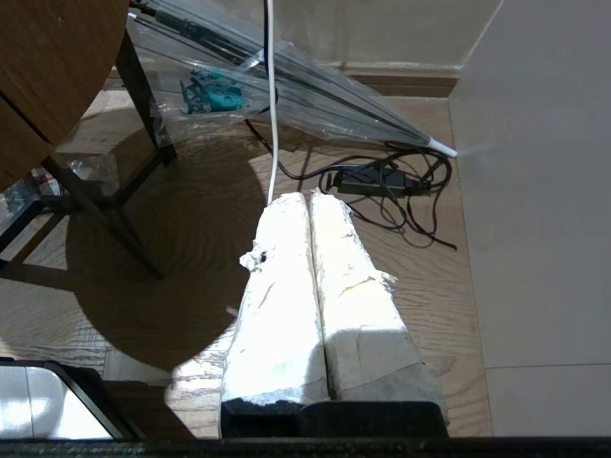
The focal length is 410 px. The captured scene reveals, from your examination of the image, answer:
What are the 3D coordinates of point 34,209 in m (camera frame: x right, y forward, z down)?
(-0.361, 0.514, -0.026)

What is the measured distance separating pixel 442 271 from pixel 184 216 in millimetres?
351

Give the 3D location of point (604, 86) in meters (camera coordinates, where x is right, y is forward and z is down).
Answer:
(0.217, 0.316, -0.105)

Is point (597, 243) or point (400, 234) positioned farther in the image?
point (400, 234)

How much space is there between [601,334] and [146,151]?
0.552 m

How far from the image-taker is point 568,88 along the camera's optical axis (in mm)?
358

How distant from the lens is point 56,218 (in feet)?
1.758

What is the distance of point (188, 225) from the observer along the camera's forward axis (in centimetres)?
55.1

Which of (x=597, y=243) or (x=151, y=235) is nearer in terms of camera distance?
(x=597, y=243)

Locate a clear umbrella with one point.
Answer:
[295, 96]

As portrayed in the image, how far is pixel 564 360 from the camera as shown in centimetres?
34.9

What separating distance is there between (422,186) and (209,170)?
0.304 m

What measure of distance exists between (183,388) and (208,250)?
0.175 m

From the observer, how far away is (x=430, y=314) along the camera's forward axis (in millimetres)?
524

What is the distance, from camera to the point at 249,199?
57.4cm

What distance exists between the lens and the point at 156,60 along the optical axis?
54.7cm

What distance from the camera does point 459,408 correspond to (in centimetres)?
48.2
